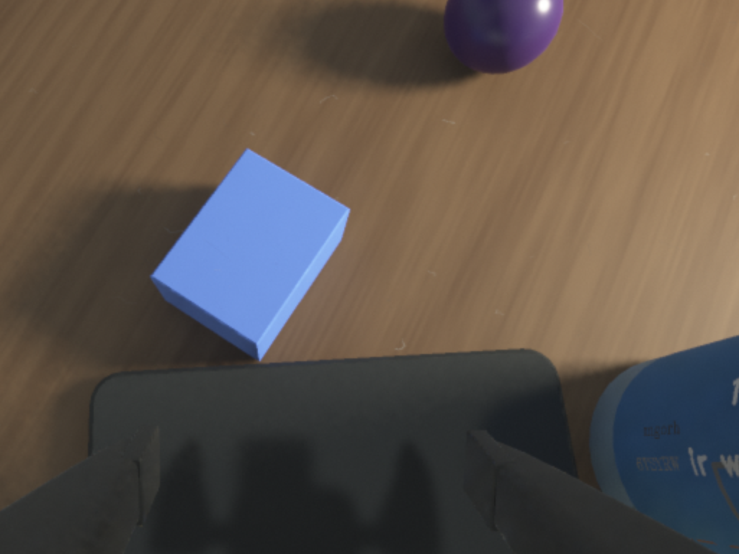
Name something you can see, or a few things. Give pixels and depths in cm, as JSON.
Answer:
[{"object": "block", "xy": [251, 253], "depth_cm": 18.9}, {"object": "ball", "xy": [503, 12], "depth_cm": 22.2}]

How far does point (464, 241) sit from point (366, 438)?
0.084 metres

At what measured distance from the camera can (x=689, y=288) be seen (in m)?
0.242

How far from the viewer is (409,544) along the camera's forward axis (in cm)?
19.0

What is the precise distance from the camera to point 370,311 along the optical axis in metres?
0.220

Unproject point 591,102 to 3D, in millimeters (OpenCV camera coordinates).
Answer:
(88, -70, 261)

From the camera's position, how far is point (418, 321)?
22.2 cm

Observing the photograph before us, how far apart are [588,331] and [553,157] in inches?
2.77

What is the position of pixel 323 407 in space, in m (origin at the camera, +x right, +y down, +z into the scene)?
(-0.016, 0.044, 0.199)

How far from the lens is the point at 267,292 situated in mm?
186

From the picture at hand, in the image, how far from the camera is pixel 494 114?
9.98 inches

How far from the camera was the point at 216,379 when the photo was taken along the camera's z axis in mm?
196

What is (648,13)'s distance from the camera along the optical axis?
27.9 cm

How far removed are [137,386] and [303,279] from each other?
67 mm
